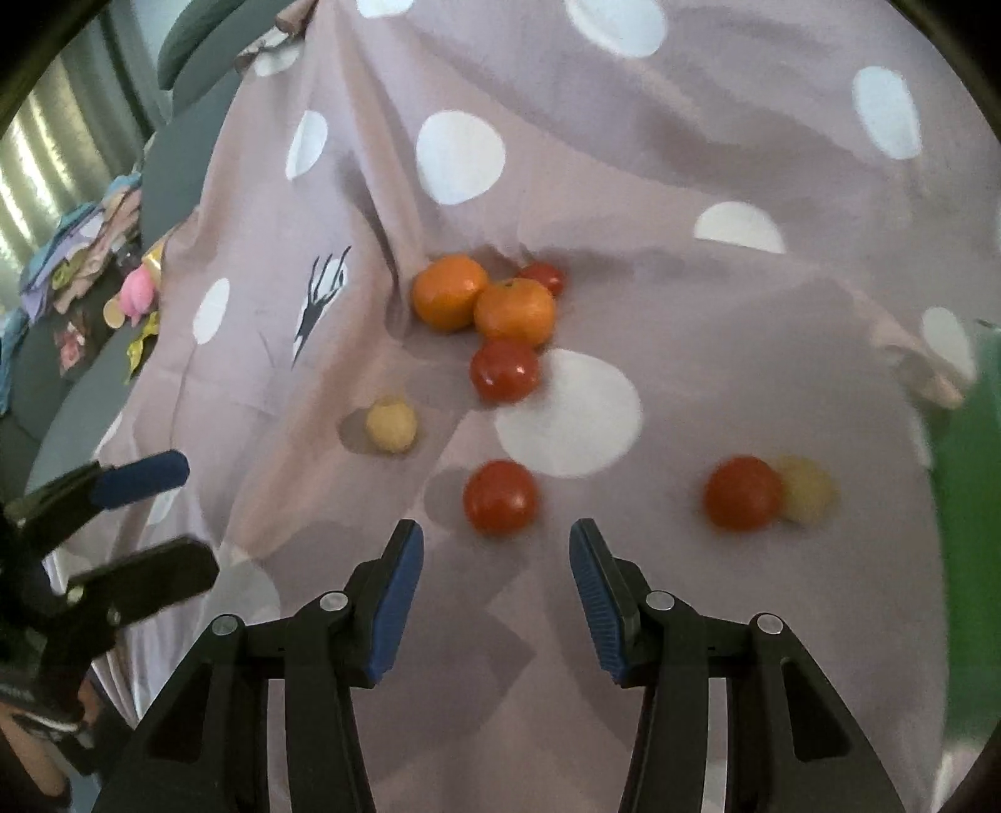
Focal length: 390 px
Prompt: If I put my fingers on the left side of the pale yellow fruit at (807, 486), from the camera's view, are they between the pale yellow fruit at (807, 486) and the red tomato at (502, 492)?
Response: yes

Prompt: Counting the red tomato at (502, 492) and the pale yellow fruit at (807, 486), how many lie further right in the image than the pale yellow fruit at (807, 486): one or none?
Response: none

